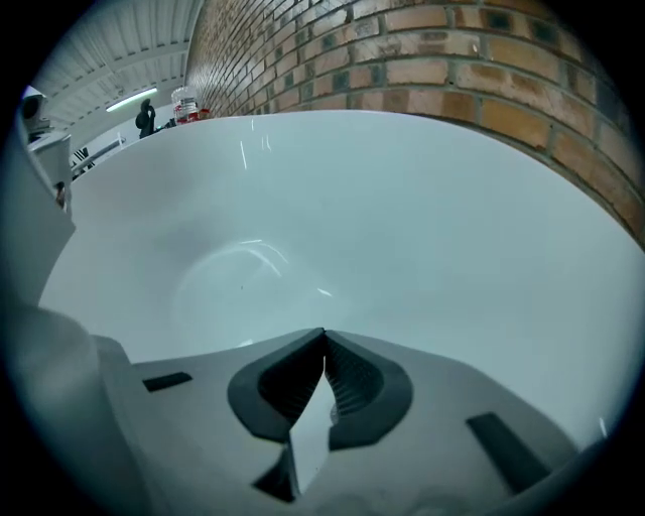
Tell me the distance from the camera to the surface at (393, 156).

Roughly 205 mm

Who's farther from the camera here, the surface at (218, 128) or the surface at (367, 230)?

The surface at (218, 128)

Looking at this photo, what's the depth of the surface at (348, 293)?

Roughly 364 mm

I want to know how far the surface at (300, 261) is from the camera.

Roughly 435 mm

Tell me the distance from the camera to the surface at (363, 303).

Roughly 336 mm

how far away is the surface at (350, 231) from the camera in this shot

Roughly 324 mm

